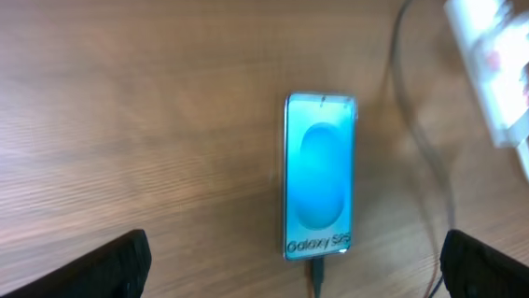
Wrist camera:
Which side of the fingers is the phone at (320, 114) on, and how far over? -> right by 1.9 cm
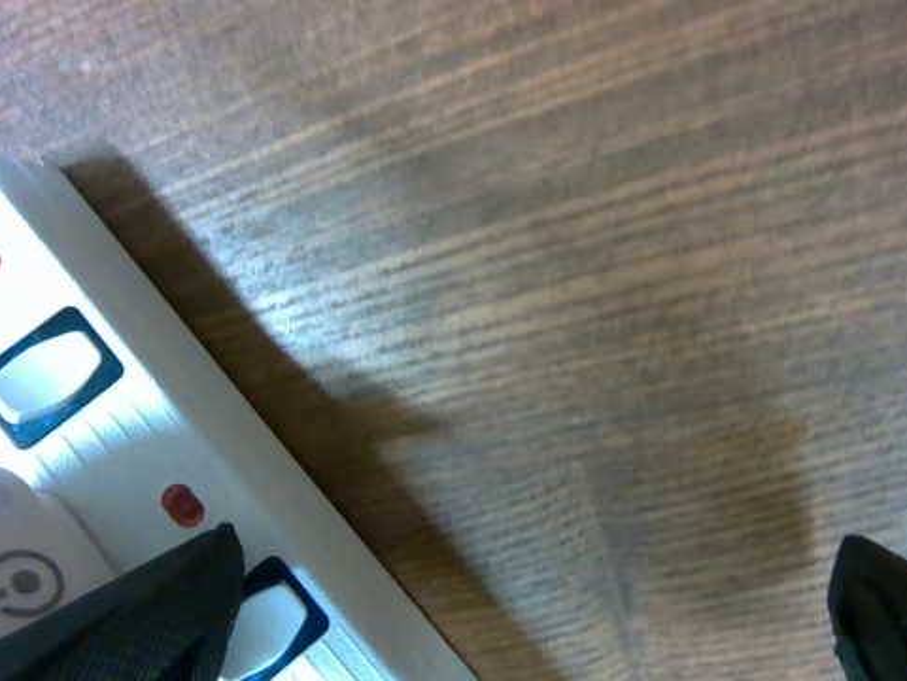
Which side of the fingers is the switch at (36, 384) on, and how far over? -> left by 8.5 cm
